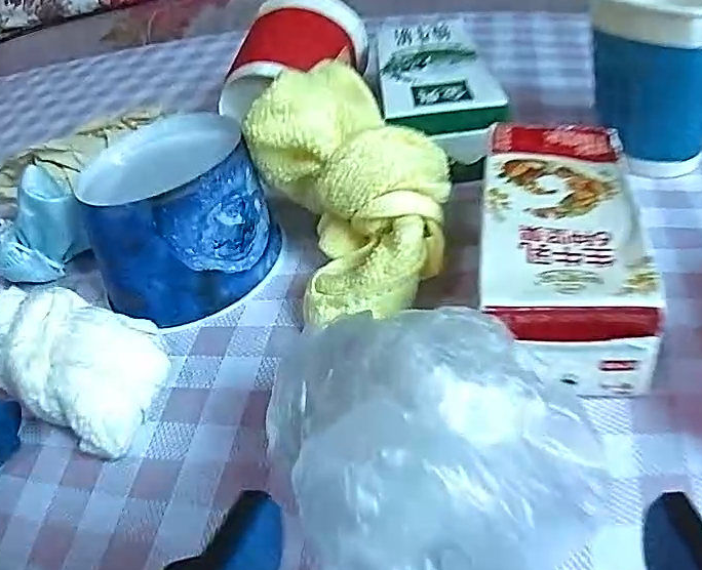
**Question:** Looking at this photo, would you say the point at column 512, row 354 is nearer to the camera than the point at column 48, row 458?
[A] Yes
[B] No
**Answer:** A

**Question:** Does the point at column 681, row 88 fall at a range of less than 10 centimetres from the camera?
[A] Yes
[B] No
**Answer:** B

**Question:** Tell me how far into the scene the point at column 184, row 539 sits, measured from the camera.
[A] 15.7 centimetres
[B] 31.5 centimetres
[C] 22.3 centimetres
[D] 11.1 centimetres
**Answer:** A

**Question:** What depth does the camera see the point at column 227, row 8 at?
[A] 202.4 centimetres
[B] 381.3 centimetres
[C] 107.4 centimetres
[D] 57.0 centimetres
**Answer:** D

